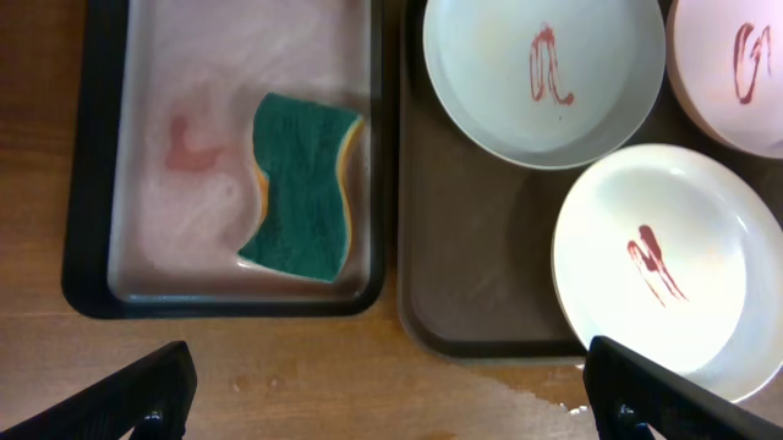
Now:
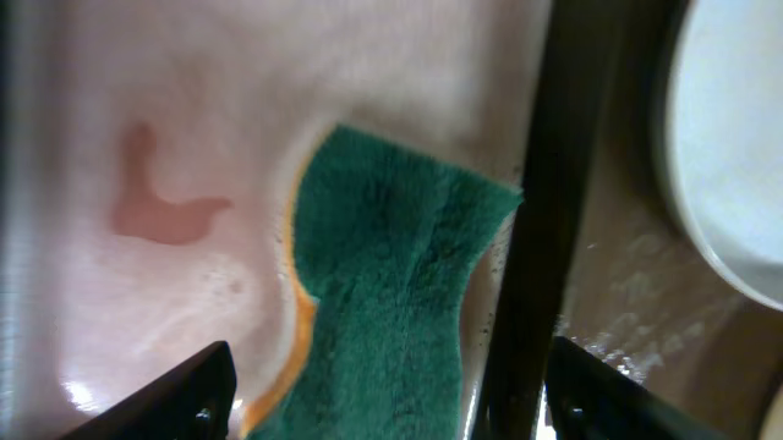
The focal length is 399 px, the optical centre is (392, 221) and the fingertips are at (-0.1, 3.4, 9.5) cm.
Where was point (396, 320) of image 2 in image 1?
[307, 182]
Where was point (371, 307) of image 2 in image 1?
[294, 173]
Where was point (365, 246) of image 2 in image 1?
[287, 147]
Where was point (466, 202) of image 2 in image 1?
[331, 120]
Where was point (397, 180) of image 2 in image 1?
[299, 113]
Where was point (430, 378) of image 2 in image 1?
[328, 210]
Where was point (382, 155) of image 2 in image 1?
[290, 104]
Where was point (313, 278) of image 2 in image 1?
[263, 160]
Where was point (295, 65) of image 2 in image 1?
[252, 81]
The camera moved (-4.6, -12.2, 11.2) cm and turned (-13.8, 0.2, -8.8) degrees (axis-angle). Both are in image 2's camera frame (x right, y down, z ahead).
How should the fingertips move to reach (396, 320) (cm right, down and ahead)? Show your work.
Same point in image 1: (307, 182)
Lens distortion: small
Without the rotation = (307, 182) rotated by (13.8, -0.2, 8.8) degrees = (316, 67)
Shift in y = 67 - 320 = -253 px
Pixels from centre = 67 - 221 = -154 px
Depth = (focal length * move down - pixels from centre * move ahead) / shift = (399 * (-12.2) - (-154) * 11.2) / (-253) = (-4867.8 - (-1724.8)) / (-253) = -3143 / (-253) = 12.4 cm
Right of the camera = (x - centre x) * depth / focal length = (396 - 392) * 12.4 / 399 = 0.1 cm
Down from the camera = (y - centre y) * depth / focal length = (320 - 221) * 12.4 / 399 = 3.1 cm
From the fingertips = (right, down, depth) - fingertips = (0.1, 3.1, 12.4) - (-0.1, 3.4, 9.5) = (0.2, -0.3, 2.9) cm
Between the fingers? no
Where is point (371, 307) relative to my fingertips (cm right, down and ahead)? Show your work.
Same point in image 1: (294, 173)
Lens distortion: small
Without the rotation = (294, 173) rotated by (13.8, -0.2, 8.8) degrees = (303, 55)
Shift in y = 55 - 307 = -252 px
Pixels from centre = 55 - 221 = -166 px
Depth = (focal length * move down - pixels from centre * move ahead) / shift = (399 * (-12.2) - (-166) * 11.2) / (-252) = (-4867.8 - (-1859.2)) / (-252) = -3008.6 / (-252) = 11.9 cm
Right of the camera = (x - centre x) * depth / focal length = (371 - 392) * 11.9 / 399 = -0.6 cm
Down from the camera = (y - centre y) * depth / focal length = (307 - 221) * 11.9 / 399 = 2.6 cm
From the fingertips = (right, down, depth) - fingertips = (-0.6, 2.6, 11.9) - (-0.1, 3.4, 9.5) = (-0.5, -0.8, 2.4) cm
Between the fingers? no
